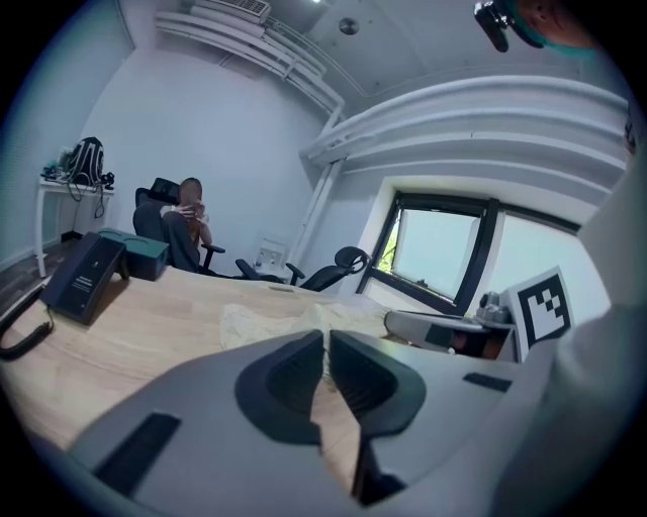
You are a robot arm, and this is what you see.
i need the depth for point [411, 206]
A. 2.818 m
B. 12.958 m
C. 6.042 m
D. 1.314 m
D
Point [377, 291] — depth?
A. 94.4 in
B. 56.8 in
B
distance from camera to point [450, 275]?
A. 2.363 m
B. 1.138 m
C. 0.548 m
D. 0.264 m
B
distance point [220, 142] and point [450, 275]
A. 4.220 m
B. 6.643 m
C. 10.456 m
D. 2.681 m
D
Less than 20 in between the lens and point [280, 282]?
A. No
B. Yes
A
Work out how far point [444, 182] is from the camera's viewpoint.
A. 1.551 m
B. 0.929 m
B
